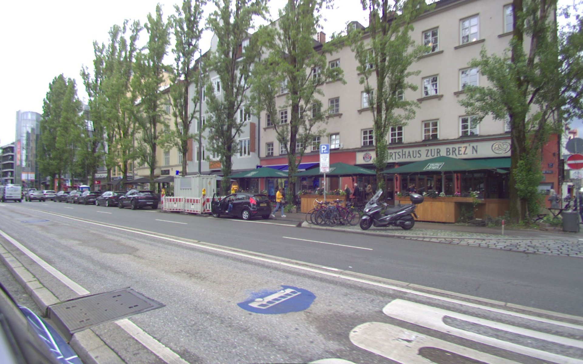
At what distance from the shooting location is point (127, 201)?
24908mm

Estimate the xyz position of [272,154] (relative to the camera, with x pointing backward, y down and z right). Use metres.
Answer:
(-32.78, -2.80, -1.59)

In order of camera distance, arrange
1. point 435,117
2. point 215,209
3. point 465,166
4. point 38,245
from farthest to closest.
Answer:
point 435,117 > point 215,209 > point 465,166 > point 38,245

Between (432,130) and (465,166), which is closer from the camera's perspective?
(465,166)

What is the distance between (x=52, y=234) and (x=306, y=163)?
20454 mm

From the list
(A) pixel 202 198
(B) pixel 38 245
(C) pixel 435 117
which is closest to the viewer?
(B) pixel 38 245

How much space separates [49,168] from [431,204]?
71087 millimetres

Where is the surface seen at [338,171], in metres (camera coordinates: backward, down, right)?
(-17.87, -0.54, 3.06)

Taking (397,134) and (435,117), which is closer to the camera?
(435,117)

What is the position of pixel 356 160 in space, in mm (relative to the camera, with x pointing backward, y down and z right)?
(-24237, -1619, 5530)

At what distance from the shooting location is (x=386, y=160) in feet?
53.3

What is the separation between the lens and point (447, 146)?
19909mm

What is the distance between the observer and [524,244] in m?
8.81

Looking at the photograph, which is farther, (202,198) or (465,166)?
(202,198)

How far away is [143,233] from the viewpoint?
32.3ft

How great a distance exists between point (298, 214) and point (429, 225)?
26.5 ft

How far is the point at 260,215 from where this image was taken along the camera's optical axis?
15.8 metres

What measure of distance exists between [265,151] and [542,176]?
22.9 meters

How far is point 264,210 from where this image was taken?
1607 cm

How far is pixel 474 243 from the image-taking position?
360 inches

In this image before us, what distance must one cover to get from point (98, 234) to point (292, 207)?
38.5ft

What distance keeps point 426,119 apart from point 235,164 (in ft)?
67.4

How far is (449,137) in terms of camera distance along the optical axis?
1979 cm
